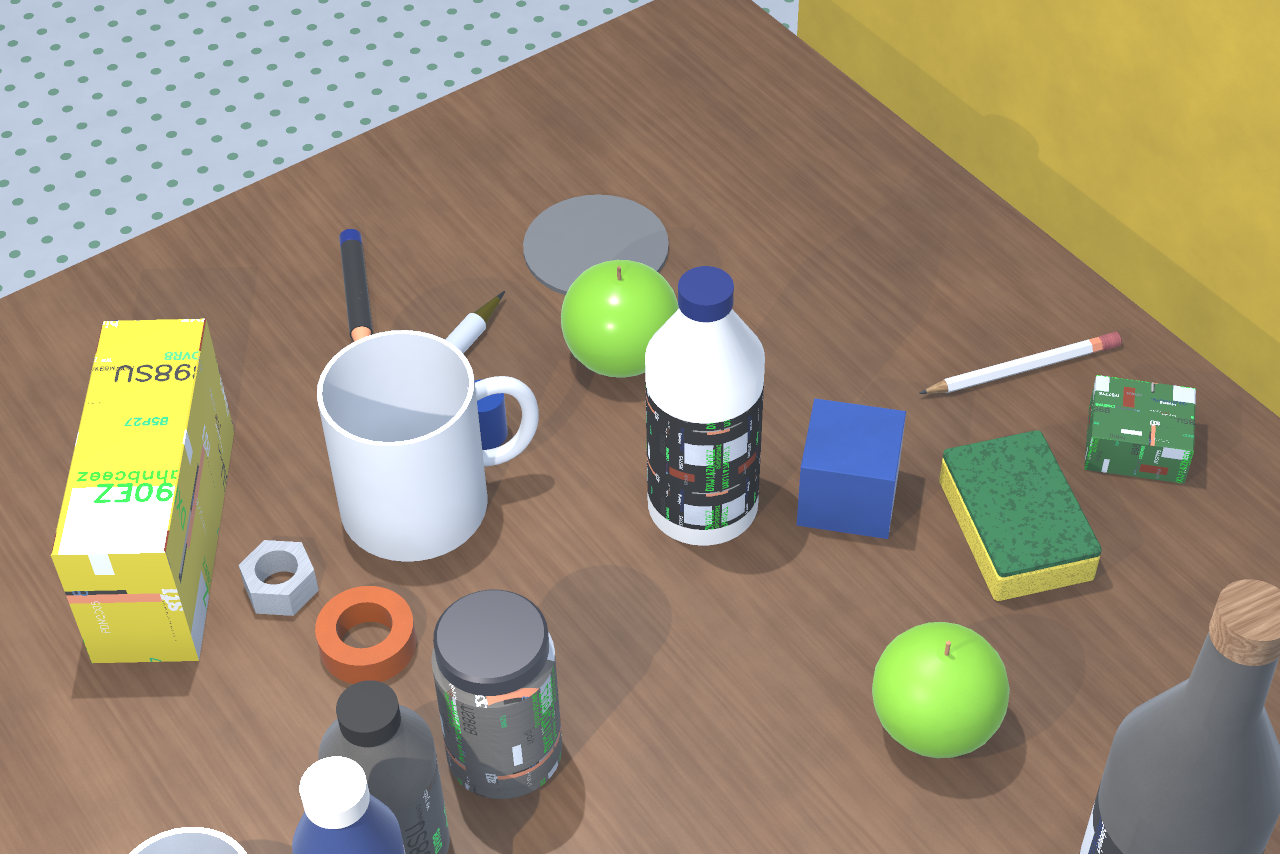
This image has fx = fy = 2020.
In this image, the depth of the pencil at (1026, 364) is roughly 128.1 cm.
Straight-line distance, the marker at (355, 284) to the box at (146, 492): 27.5 cm.
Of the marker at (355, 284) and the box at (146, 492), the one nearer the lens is the box.
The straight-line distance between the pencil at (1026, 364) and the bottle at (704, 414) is 27.2 cm.
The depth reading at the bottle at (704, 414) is 111.1 cm.
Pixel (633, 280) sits 125.0 cm from the camera.
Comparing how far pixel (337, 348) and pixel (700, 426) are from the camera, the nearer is pixel (700, 426).
